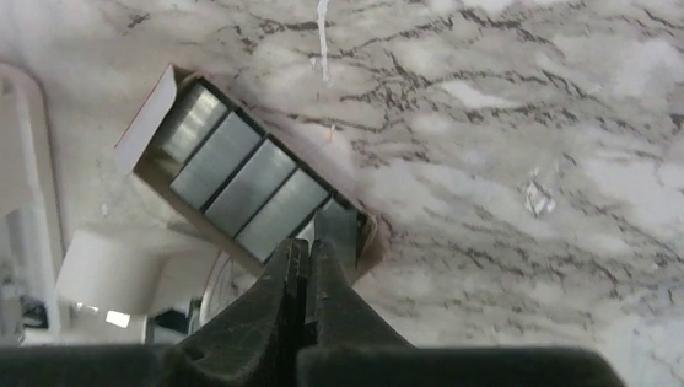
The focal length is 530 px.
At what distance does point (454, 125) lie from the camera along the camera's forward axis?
156 millimetres

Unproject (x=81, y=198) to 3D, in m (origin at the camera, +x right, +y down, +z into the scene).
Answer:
(-0.091, 0.002, 0.184)

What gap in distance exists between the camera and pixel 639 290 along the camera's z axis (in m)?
0.167

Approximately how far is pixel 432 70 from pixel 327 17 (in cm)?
3.3

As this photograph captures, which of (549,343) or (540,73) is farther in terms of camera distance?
(549,343)

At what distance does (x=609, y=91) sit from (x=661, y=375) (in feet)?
0.324

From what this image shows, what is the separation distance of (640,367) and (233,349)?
0.516 feet

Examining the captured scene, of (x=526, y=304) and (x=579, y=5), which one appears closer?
(x=579, y=5)

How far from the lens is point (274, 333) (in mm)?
83

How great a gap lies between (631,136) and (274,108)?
0.103 metres

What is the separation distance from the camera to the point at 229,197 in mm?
169

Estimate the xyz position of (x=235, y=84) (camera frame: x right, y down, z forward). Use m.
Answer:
(-0.032, -0.033, 0.160)

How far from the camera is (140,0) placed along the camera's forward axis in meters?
0.154

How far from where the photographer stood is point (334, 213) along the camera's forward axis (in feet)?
0.544

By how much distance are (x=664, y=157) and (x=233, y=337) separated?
0.132 m

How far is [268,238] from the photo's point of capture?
0.173m

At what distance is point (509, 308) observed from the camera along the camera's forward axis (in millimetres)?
176

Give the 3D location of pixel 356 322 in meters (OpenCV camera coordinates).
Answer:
(0.002, 0.021, 0.088)

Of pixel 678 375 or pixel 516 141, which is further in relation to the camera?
pixel 678 375

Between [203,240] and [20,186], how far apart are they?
0.200 feet

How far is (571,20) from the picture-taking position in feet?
0.461
